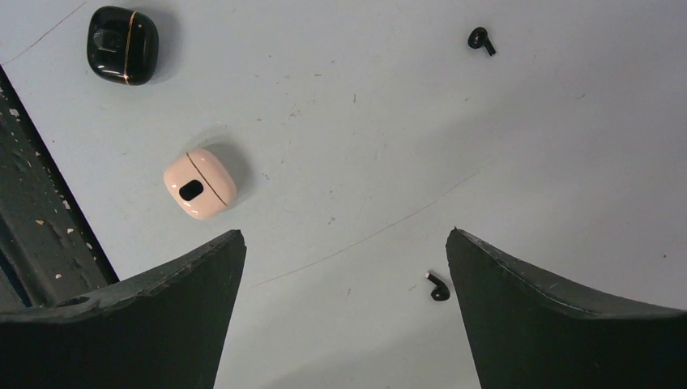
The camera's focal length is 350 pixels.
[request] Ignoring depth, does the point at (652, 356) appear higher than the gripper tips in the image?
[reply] No
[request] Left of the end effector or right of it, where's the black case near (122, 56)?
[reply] Left
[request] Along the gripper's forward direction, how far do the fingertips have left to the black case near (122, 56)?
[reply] 15.3cm
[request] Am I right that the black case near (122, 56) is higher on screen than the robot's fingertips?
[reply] Yes
